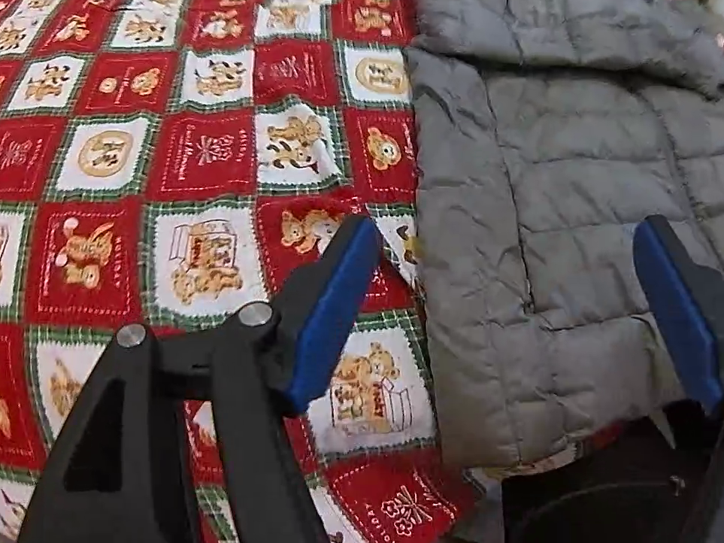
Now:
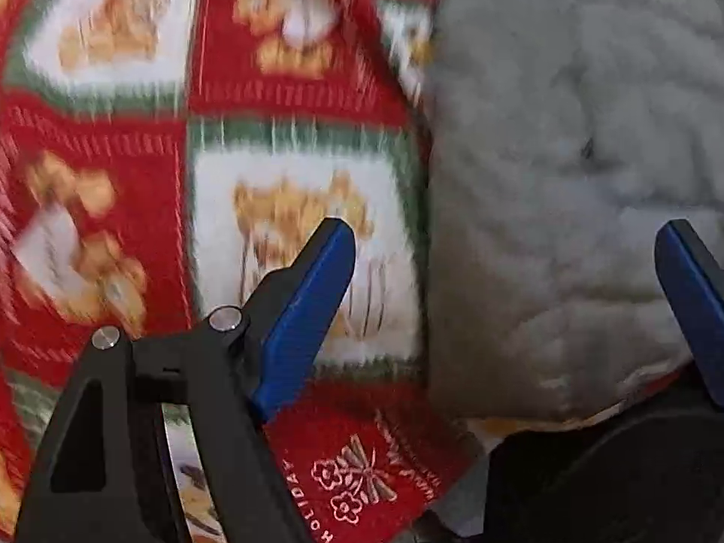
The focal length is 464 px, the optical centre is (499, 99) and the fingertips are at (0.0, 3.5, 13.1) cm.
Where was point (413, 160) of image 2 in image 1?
[416, 327]
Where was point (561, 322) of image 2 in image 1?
[509, 416]
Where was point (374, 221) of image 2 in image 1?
[398, 368]
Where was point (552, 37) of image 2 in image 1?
[503, 213]
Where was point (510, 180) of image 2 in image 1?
[473, 338]
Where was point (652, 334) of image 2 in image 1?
[575, 412]
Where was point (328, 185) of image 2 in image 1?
[369, 352]
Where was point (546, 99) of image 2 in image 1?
[497, 274]
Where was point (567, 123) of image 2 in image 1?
[512, 289]
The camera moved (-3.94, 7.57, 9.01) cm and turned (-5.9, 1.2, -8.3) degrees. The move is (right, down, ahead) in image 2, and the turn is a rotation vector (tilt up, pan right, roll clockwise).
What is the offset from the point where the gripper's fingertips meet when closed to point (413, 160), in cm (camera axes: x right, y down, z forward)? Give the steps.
In image 1: (416, 327)
Lens distortion: too large to triangulate
Depth by eye ≈ 15.9 cm
Right of the camera = (x − centre x) × depth ÷ focal length = (413 − 499) × 15.9 ÷ 464 = -2.9 cm
Down from the camera = (y − centre y) × depth ÷ focal length = (160 − 99) × 15.9 ÷ 464 = 2.1 cm
From the fingertips = (right, down, depth) − fingertips = (-2.9, 2.1, 15.9) − (0.0, 3.5, 13.1) = (-2.9, -1.4, 2.8) cm
Would the fingertips close on that exact spot? no
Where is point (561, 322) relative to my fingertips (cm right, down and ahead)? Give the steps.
In image 1: (509, 416)
Lens distortion: too large to triangulate
Depth by eye ≈ 13.0 cm
Right of the camera ≈ 1.9 cm
Down from the camera ≈ 6.9 cm
From the fingertips = (right, down, depth) − fingertips = (1.9, 6.9, 13.0) − (0.0, 3.5, 13.1) = (1.9, 3.4, -0.1) cm
Would the fingertips close on that exact spot? no
